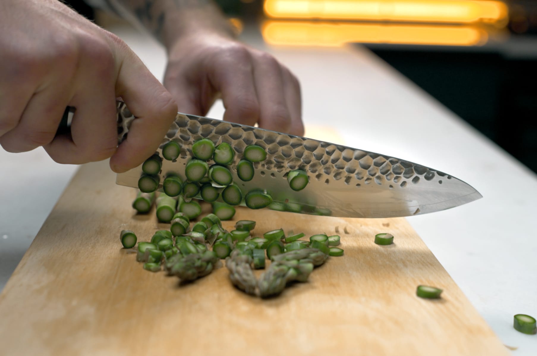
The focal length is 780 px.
<question>does the camera sit more than 600 mm from the chef knife near (322, 166)</question>
<answer>no</answer>
<question>Tell me how far into the scene pixel (10, 159) sits, measured from the camera.</question>
<answer>557 mm, roughly.</answer>
<question>If you stretched a string from the chef knife near (322, 166) straight to pixel (67, 280), how long would it be?</question>
<answer>approx 153 mm</answer>
<question>Please tell me the depth of pixel (67, 280) as seen from the camera.</question>
<answer>Somewhere near 379 mm.</answer>
<question>So how far away from us is pixel (391, 170) in this picture?</question>
<answer>Close to 435 mm.</answer>
<question>I want to know how far pixel (417, 300) is from the camera.</question>
<answer>It's 374 mm away.</answer>
